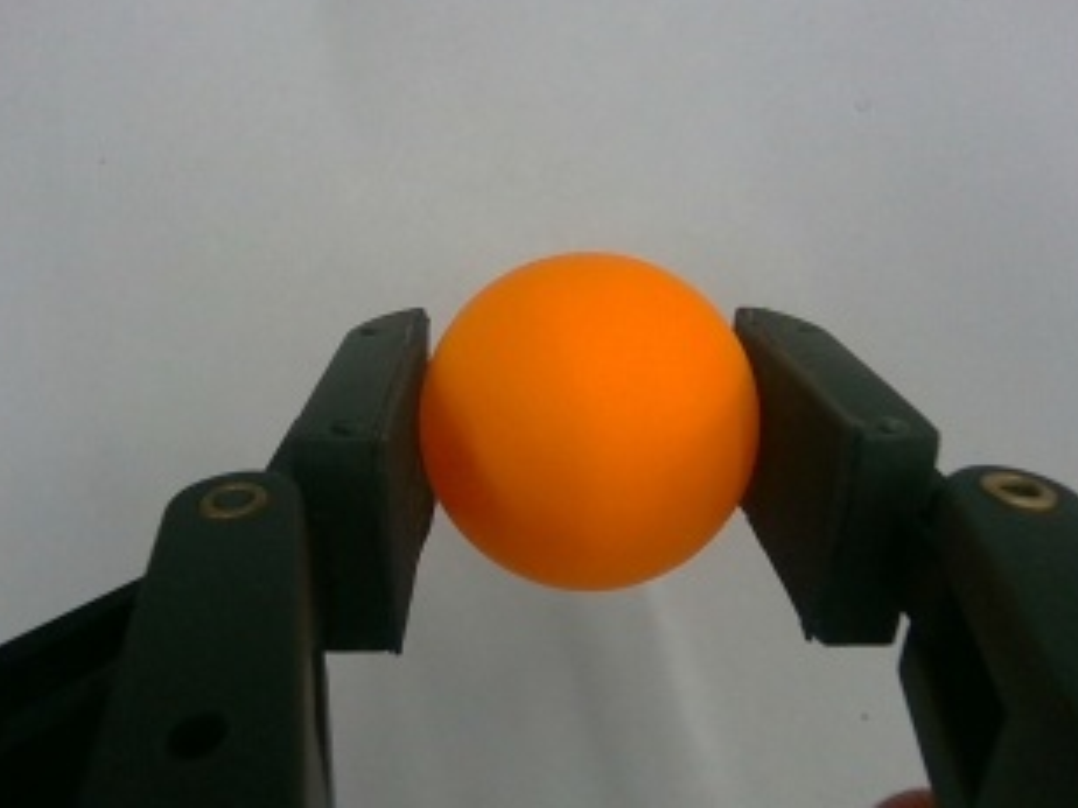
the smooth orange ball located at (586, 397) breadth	42 mm
